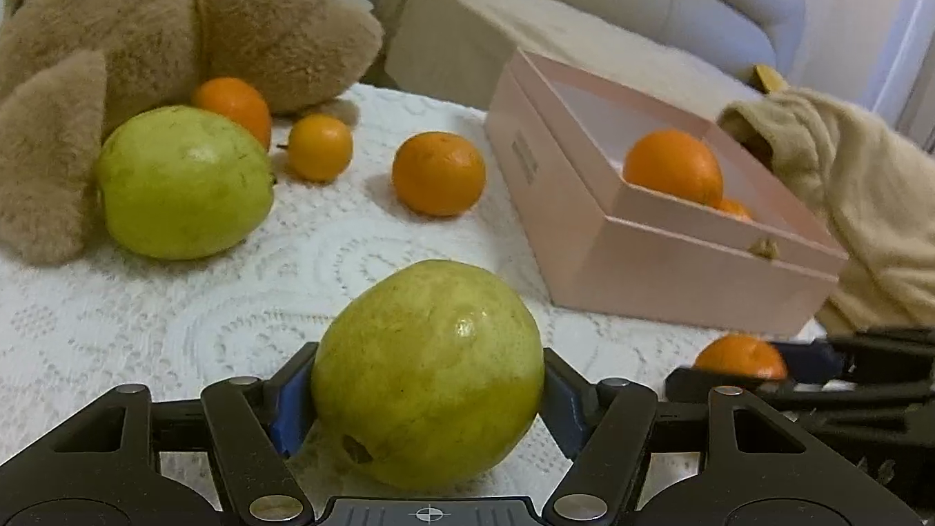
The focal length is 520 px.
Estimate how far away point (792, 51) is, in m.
1.757
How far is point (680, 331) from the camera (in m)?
0.248
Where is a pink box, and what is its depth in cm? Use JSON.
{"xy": [615, 246], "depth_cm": 21.4}
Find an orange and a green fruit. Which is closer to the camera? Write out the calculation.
Orange: at (439, 174), depth ≈ 24.8 cm
Green fruit: at (427, 377), depth ≈ 10.7 cm
Compare the depths: 10.7 < 24.8
Answer: green fruit
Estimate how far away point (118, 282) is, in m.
0.164
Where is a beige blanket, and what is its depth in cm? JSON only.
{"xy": [822, 134], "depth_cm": 32.9}
